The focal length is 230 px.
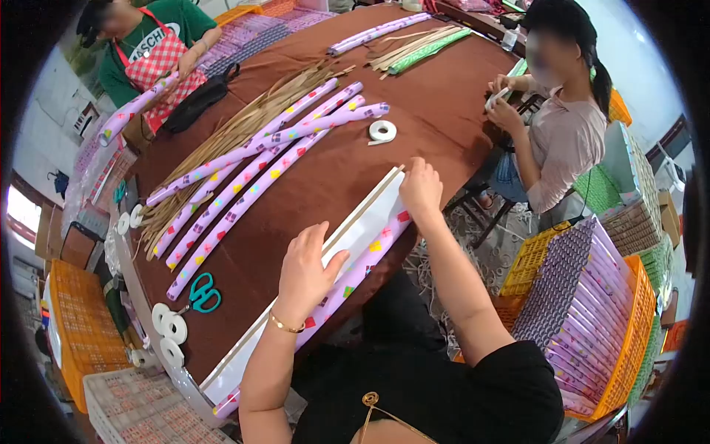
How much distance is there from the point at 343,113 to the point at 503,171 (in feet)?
2.001

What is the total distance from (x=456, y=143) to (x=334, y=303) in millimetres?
457

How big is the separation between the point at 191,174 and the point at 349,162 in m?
0.388

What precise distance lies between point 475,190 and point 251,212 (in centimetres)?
107.8

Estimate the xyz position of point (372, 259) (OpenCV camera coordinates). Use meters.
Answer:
(0.030, 0.067, 0.393)

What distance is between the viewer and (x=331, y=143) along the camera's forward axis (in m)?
0.520

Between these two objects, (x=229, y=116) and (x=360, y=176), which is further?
(x=229, y=116)

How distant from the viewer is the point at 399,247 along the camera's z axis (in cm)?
42.5

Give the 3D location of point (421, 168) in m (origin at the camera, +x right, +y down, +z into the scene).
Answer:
(0.124, -0.097, 0.400)

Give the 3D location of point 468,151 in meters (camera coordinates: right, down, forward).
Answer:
(0.283, -0.172, 0.495)

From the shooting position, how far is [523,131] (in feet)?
1.448

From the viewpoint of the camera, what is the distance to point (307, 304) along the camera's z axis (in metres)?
0.277

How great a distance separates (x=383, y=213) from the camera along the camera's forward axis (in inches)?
17.46

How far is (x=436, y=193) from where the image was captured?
0.397 m

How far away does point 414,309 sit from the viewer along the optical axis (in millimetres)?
516

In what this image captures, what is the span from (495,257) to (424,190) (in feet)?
3.586

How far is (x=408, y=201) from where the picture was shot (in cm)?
40.3

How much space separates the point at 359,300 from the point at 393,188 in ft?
0.762

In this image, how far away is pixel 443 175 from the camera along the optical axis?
49.7 cm

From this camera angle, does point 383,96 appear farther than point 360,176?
Yes
